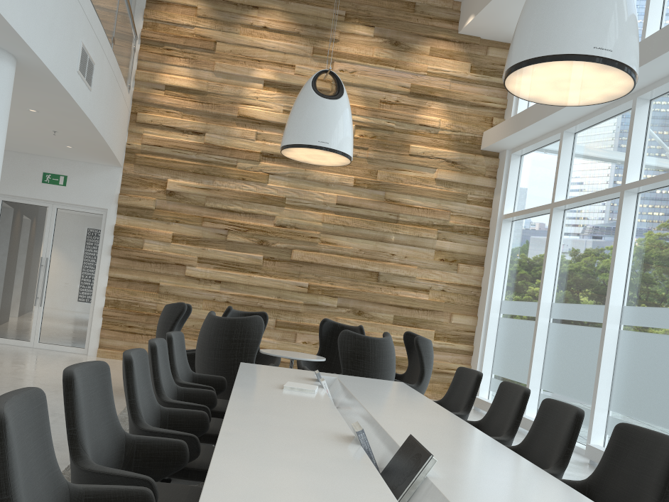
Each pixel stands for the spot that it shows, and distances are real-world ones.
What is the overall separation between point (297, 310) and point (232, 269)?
4.16 feet

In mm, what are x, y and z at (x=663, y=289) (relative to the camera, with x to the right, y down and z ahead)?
(3473, 407, 6644)

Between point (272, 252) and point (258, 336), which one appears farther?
point (272, 252)

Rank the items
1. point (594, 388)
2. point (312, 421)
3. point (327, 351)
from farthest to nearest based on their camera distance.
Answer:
point (327, 351) > point (594, 388) > point (312, 421)

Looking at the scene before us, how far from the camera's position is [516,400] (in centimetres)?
437

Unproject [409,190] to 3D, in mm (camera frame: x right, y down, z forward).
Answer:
(1252, -1001, 10646)

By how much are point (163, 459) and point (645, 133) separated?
677 centimetres

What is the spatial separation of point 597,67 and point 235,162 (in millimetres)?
7177

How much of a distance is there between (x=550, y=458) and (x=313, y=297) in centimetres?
708

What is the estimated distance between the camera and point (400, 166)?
35.1 ft

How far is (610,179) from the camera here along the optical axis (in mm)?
7991

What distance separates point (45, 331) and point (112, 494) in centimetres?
896

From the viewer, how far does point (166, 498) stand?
260 cm

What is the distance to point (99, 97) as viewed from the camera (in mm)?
7794

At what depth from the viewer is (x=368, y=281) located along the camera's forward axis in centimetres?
1051

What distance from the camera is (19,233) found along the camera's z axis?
33.6 feet

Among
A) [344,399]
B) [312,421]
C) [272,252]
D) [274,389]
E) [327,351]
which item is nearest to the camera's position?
[312,421]

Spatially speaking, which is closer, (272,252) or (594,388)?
(594,388)

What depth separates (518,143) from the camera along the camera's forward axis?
33.4ft

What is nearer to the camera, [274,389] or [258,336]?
[274,389]

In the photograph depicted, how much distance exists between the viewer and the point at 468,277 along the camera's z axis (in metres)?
10.7

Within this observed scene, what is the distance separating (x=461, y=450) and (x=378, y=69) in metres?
8.69

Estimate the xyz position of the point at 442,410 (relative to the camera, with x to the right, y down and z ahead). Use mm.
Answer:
(746, 1105, 4290)
